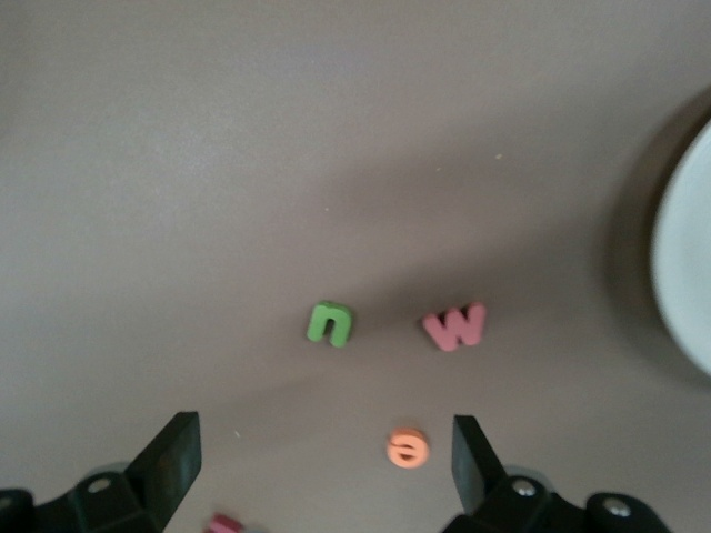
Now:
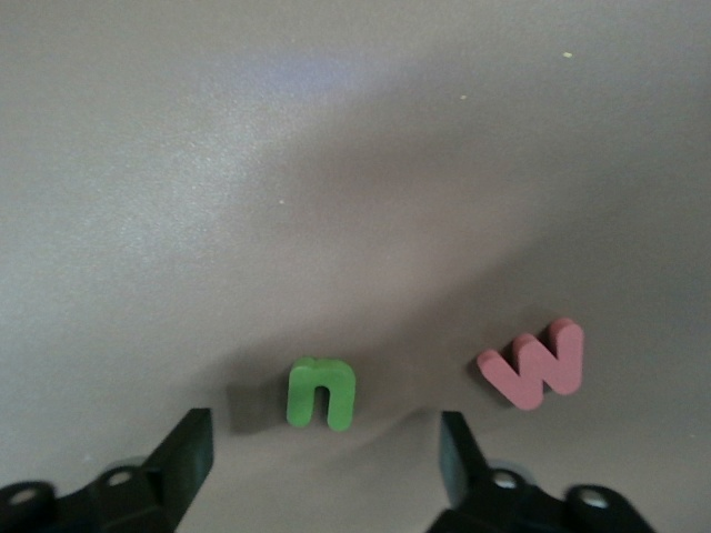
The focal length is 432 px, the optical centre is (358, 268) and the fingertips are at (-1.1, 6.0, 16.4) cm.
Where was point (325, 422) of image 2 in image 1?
[330, 341]
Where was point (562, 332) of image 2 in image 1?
[474, 309]
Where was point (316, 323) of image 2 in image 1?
[333, 282]
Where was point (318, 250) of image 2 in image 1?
[343, 239]
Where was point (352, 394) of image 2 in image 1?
[348, 327]
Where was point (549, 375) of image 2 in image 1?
[462, 333]
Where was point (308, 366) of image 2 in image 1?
[325, 306]
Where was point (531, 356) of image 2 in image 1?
[454, 321]
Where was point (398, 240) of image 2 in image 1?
[390, 241]
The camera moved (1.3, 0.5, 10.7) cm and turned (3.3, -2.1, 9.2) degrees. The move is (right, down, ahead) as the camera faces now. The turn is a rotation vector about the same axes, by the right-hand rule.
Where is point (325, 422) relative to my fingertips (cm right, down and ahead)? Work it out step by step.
In image 1: (330, 341)
Lens distortion: small
Without the rotation = (330, 341) rotated by (-3.3, 2.1, -9.2) degrees = (360, 369)
Disparity in y = 369 − 422 = -53 px
Pixels from centre = 369 − 268 = 101 px
Depth = (focal length × move down − pixels from centre × move ahead) / disparity = (432 × 0.5 − 101 × 10.7) / (-53) = (216 − 1080.7) / (-53) = -864.7 / (-53) = 16.3 cm
Right of the camera = (x − centre x) × depth / focal length = (325 − 358) × 16.3 / 432 = -1.2 cm
Down from the camera = (y − centre y) × depth / focal length = (422 − 268) × 16.3 / 432 = 5.8 cm
From the fingertips = (right, down, depth) − fingertips = (-1.2, 5.8, 16.3) − (-1.1, 6.0, 16.4) = (-0.1, -0.2, -0.1) cm
Between the fingers? yes
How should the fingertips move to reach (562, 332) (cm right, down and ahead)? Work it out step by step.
In image 1: (474, 309)
Lens distortion: small
Without the rotation = (474, 309) rotated by (-3.3, 2.1, -9.2) degrees = (499, 314)
Disparity in x = 499 − 562 = -63 px
Pixels from centre = 499 − 358 = 141 px
Depth = (focal length × move right − pixels from centre × move ahead) / disparity = (432 × 1.3 − 141 × 10.7) / (-63) = (561.6 − 1508.7) / (-63) = -947.1 / (-63) = 15.0 cm
Right of the camera = (x − centre x) × depth / focal length = (562 − 358) × 15.0 / 432 = 7.1 cm
Down from the camera = (y − centre y) × depth / focal length = (332 − 268) × 15.0 / 432 = 2.2 cm
From the fingertips = (right, down, depth) − fingertips = (7.1, 2.2, 15.0) − (-1.1, 6.0, 16.4) = (8.2, -3.8, -1.4) cm
Between the fingers? no
